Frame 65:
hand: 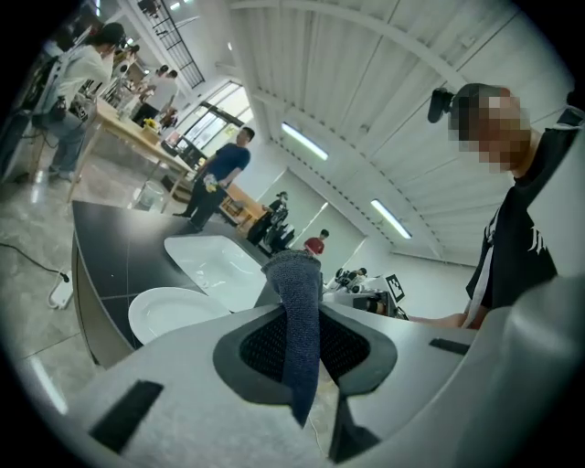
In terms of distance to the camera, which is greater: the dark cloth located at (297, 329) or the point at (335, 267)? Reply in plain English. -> The point at (335, 267) lies farther out.
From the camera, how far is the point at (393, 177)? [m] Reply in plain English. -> Estimated at 2.20 m.
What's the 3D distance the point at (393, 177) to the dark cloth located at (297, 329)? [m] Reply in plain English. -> It comes to 3.02 m.
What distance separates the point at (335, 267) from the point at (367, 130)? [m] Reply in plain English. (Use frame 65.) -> About 3.92 m.
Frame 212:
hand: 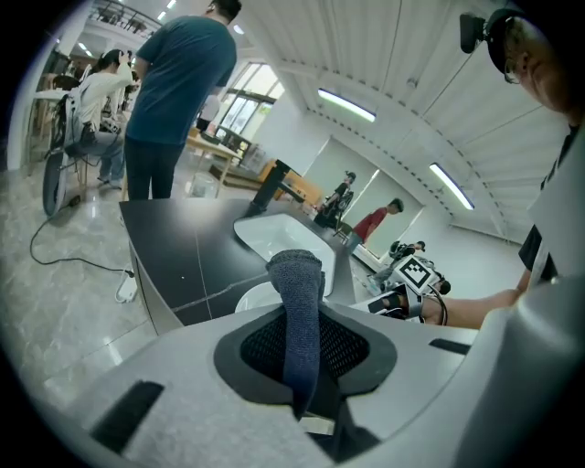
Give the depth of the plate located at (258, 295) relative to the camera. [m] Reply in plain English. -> The camera is 0.19 m from the plate located at (258, 295).
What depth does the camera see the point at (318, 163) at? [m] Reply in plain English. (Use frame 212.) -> It's roughly 4.05 m from the lens.
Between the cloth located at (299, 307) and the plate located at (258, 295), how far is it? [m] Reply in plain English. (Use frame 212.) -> Approximately 0.12 m.
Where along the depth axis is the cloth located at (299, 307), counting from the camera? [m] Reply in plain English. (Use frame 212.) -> That's 0.09 m.
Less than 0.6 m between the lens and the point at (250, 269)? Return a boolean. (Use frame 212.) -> True
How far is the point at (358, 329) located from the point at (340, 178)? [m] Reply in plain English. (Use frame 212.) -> That's roughly 4.48 m.
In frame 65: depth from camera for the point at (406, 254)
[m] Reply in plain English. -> Maybe 3.70 m.
